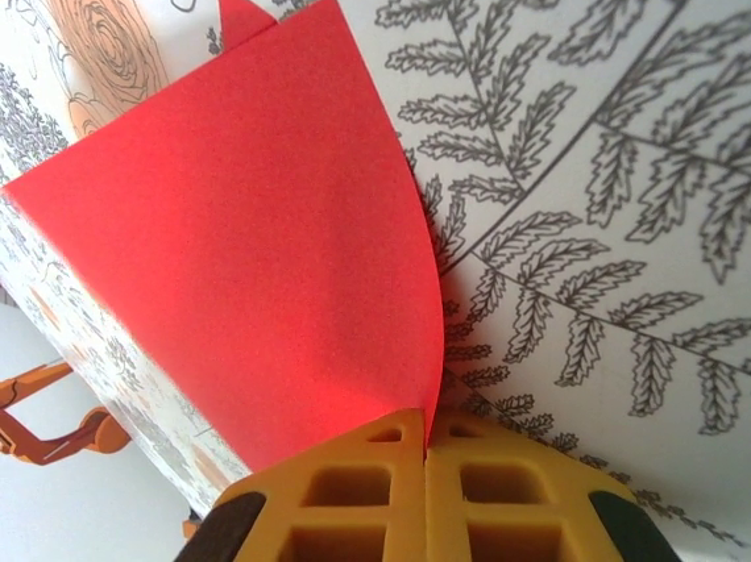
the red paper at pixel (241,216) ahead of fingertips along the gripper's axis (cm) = 1
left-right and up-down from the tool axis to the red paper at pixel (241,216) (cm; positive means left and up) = 3, 4
